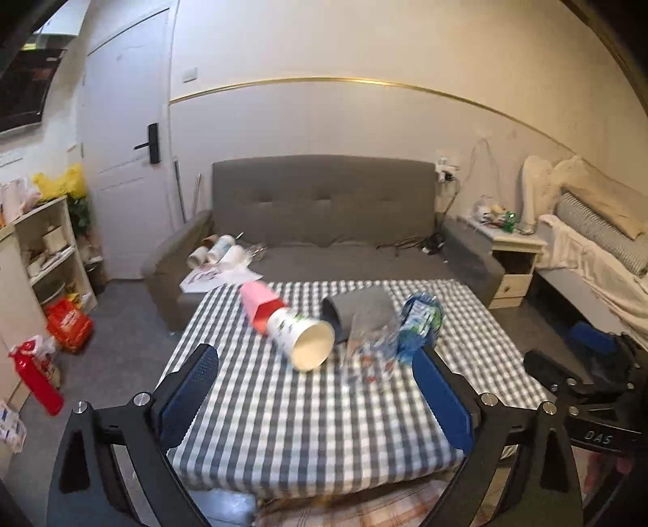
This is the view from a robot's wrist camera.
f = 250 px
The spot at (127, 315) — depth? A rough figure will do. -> About 120 cm
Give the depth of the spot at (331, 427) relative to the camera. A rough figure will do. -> About 25 cm
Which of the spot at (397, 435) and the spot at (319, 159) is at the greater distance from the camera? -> The spot at (319, 159)
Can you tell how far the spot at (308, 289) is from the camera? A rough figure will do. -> About 51 cm
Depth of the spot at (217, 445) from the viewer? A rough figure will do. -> About 22 cm
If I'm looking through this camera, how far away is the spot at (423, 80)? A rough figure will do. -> About 93 cm
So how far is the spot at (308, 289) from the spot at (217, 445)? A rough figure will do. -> About 35 cm
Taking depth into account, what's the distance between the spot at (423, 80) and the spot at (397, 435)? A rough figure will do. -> About 150 cm
